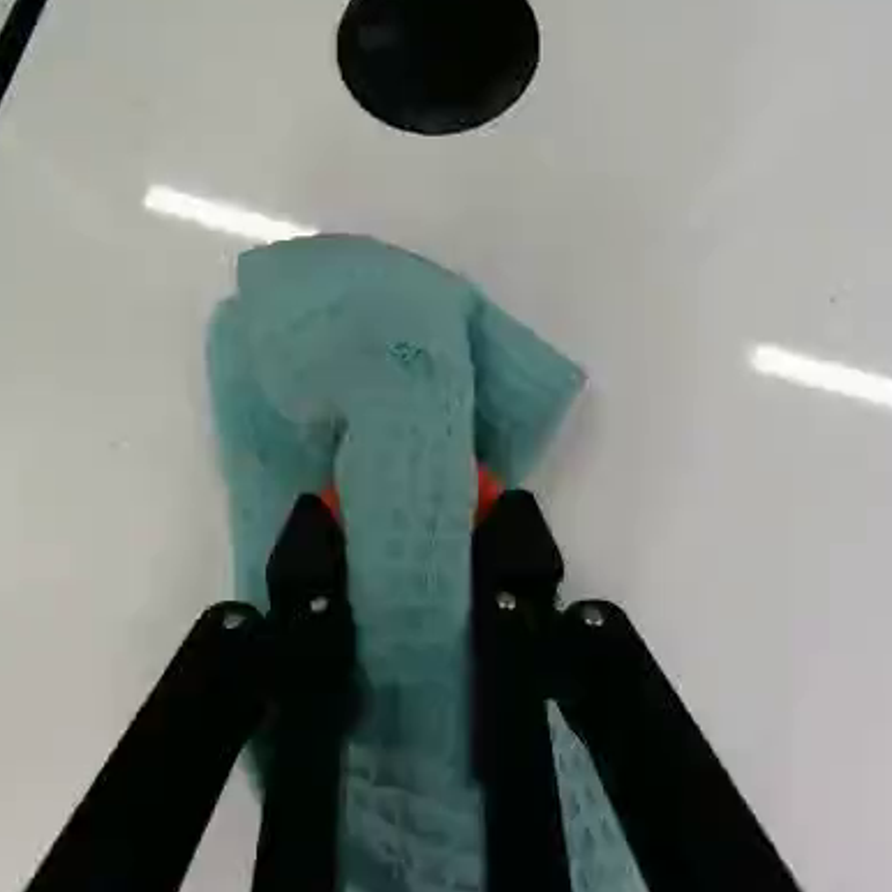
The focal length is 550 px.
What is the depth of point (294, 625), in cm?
12.0
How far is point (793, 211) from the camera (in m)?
0.222
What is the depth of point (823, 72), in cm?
23.2
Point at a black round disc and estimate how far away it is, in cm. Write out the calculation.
Location: (440, 35)
Opposite edges: (338, 47), (537, 47)
Span in pixels = 537 - 338 = 199 px
Real span ≈ 8.8 cm
Distance = focal length × real span / span in pixels = 550 × 8.8 / 199 = 24.3 cm
